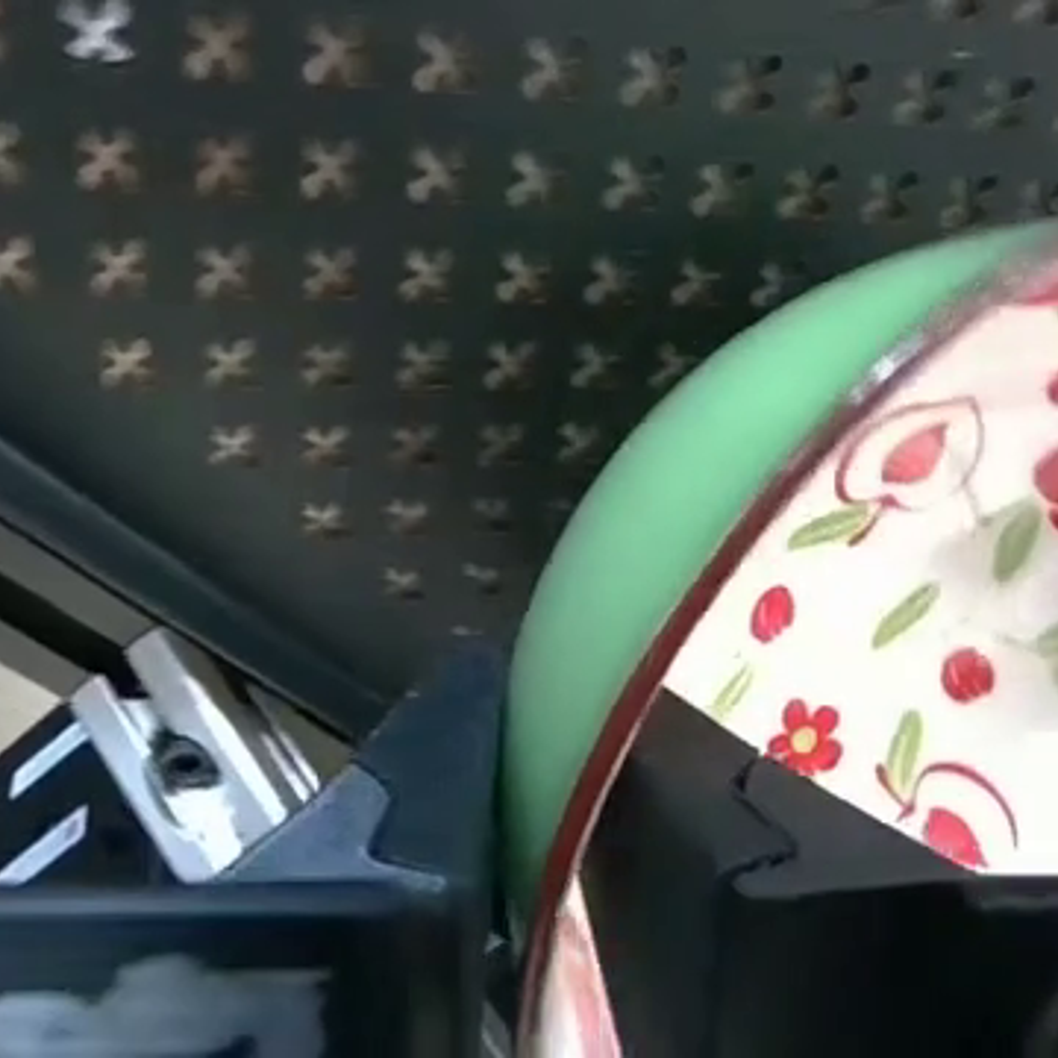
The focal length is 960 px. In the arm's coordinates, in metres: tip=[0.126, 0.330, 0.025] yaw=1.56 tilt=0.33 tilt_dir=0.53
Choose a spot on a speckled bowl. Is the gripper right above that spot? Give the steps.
Speckled bowl: at (1047, 589)
Going straight down, the gripper lands at: (497, 539)
Offset right in the image ~ 0.071 m
Offset up in the image ~ -0.002 m
Image right, in the arm's axes = (cos(yaw), sin(yaw)) = (cos(1.56), sin(1.56)) = (0.011, 1.000)
Image up, in the arm's axes = (-sin(yaw), cos(yaw)) = (-1.000, 0.011)
Move = offset right * image right + offset up * image up = 0.071 * (0.011, 1.000) + (-0.002) * (-1.000, 0.011) = (0.003, 0.071) m
New position = tip + move = (0.126, 0.330) + (0.003, 0.071) = (0.129, 0.401) m
Length of the move = sqrt(0.003**2 + 0.071**2) = 0.071 m
Lined up (within 0.02 m)? 0.071 >= 0.02, so no
